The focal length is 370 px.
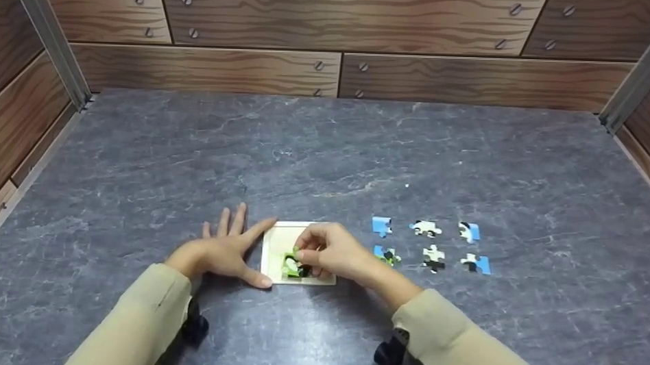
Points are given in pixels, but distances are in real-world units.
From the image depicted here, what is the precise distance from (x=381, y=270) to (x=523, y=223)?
1.067 feet

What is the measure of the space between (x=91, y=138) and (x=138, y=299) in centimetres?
47.1

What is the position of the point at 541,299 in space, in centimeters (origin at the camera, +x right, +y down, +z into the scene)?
(30.0, 16.4, 54.9)

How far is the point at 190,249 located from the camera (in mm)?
449

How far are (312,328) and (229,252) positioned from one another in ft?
0.489

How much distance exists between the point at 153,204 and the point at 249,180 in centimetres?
16.8

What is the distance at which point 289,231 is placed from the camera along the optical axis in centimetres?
58.7

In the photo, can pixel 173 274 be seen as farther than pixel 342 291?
No

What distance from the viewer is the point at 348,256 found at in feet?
1.509

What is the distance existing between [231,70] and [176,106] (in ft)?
0.474

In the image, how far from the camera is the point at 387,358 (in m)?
0.443

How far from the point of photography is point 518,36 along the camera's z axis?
76.5 centimetres

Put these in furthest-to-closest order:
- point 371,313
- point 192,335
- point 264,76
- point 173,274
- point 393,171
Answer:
point 264,76
point 393,171
point 371,313
point 192,335
point 173,274

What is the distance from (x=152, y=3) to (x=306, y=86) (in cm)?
34.7

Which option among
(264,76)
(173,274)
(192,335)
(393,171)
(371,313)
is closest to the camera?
(173,274)

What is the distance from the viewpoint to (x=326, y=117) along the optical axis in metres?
0.797

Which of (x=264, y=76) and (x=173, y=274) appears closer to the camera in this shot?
(x=173, y=274)

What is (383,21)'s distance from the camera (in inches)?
28.98

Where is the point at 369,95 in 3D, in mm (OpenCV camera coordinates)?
(98, -194, 853)

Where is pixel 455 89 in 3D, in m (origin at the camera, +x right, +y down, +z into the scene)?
(0.281, -0.202, 0.846)

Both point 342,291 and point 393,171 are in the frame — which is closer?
point 342,291

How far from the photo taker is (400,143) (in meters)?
0.758

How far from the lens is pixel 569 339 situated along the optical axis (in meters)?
0.513
